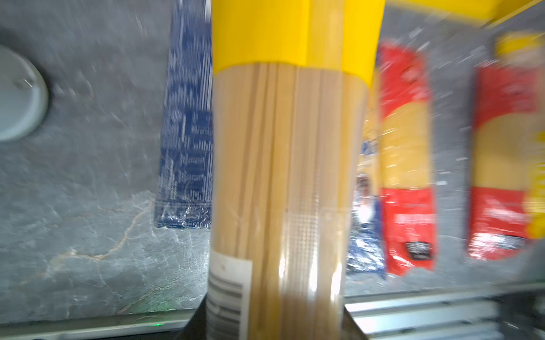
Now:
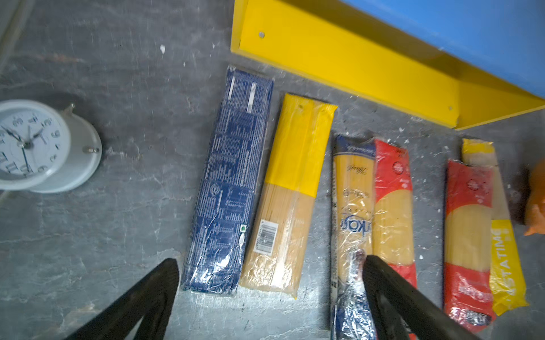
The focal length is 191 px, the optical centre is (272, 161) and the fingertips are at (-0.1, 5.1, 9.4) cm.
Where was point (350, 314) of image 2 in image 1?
[353, 243]
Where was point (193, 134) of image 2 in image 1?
[151, 61]
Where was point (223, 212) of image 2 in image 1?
[190, 140]
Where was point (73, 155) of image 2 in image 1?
[5, 91]
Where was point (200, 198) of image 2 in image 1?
[162, 128]
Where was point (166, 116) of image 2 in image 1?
[115, 43]
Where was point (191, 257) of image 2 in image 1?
[160, 193]
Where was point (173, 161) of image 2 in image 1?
[133, 95]
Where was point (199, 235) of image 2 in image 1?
[165, 168]
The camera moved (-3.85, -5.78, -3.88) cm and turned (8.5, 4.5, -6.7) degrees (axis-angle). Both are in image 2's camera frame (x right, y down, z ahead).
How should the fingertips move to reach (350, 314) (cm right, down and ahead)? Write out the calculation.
Same point in image 1: (353, 243)
Lens distortion: small, but non-square pixels can throw off triangulation
Depth by eye ≈ 25.8 cm
Right of the camera ≈ 10.6 cm
Down from the camera ≈ 19.4 cm
Offset = (right, down, depth) − fingertips = (10.6, 19.4, 25.8) − (-0.1, 5.1, 9.4) = (10.7, 14.3, 16.4) cm
Would the fingertips close on that exact spot? no
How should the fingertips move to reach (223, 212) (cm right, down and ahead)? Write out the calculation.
Same point in image 1: (190, 140)
Lens distortion: small, but non-square pixels can throw off triangulation
Depth by eye ≈ 22.4 cm
Right of the camera ≈ -5.7 cm
Down from the camera ≈ 5.6 cm
Offset = (right, down, depth) − fingertips = (-5.7, 5.6, 22.4) − (-0.1, 5.1, 9.4) = (-5.6, 0.5, 13.0) cm
Would the fingertips close on that exact spot? no
